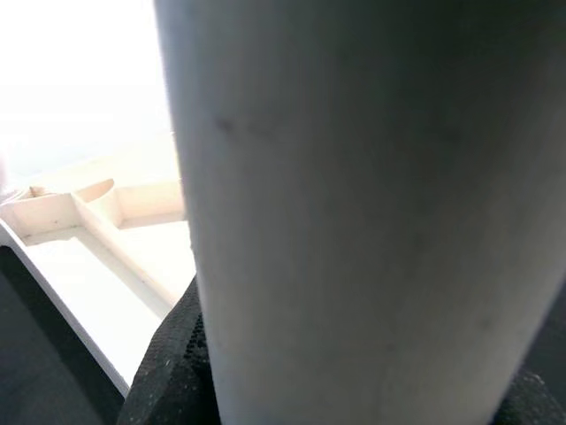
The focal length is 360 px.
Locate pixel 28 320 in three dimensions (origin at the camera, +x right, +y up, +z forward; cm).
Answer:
(-16.2, -6.6, 22.4)

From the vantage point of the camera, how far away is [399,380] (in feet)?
0.177

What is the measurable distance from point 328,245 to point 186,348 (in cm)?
3.5

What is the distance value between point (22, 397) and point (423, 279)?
226 millimetres

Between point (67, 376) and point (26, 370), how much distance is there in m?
0.025

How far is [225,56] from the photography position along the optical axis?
0.134ft

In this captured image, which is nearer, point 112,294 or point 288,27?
point 288,27

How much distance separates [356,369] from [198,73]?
47 millimetres

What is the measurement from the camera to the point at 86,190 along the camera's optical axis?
0.937ft

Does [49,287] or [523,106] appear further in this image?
[49,287]

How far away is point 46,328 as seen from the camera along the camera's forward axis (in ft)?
0.718

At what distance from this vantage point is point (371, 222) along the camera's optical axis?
4.3cm

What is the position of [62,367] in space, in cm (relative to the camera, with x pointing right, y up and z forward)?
(-12.4, -8.5, 19.8)

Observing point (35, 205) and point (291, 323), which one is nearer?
point (291, 323)

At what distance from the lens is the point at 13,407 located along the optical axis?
0.182m

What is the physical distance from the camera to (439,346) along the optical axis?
51 mm

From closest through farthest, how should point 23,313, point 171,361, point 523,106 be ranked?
point 523,106 < point 171,361 < point 23,313

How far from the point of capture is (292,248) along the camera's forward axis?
0.154 feet

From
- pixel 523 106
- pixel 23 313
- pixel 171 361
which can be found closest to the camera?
pixel 523 106

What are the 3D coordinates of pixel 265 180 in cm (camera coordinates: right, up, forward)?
(-0.2, 0.4, 4.5)

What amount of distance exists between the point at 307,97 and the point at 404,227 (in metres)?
0.019

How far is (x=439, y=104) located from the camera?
0.037m

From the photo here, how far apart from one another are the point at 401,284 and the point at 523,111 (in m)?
0.025
